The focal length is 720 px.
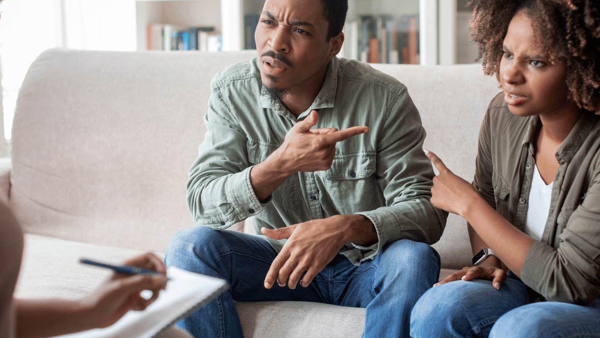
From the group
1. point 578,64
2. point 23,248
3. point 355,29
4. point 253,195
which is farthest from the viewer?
point 355,29

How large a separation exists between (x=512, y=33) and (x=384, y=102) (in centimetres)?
36

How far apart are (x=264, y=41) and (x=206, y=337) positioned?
0.60 m

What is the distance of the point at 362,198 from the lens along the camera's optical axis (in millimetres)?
1536

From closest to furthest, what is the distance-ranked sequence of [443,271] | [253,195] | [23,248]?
1. [23,248]
2. [253,195]
3. [443,271]

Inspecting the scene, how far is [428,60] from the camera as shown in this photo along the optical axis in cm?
293

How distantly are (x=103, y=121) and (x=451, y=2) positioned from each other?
5.09 ft

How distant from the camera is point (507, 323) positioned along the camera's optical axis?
1.11m

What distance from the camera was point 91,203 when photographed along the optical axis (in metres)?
1.96

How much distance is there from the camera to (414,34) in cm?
297

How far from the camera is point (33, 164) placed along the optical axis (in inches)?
78.2

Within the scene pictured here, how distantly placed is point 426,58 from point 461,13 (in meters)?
0.23

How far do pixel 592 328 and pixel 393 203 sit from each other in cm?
50

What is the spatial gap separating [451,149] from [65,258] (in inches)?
36.7

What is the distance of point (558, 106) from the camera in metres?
1.23

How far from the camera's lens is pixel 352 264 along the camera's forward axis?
4.82 feet

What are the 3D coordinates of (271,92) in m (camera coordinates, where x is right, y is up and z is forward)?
(-0.06, 0.16, 1.54)

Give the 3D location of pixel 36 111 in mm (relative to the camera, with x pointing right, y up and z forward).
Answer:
(-728, 159, 2005)

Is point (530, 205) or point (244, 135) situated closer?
point (530, 205)

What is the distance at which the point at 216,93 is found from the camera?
160 centimetres

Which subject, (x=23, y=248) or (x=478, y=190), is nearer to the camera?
(x=23, y=248)

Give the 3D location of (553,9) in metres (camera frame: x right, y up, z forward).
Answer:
(0.42, 0.26, 1.18)

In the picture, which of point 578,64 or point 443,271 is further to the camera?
point 443,271
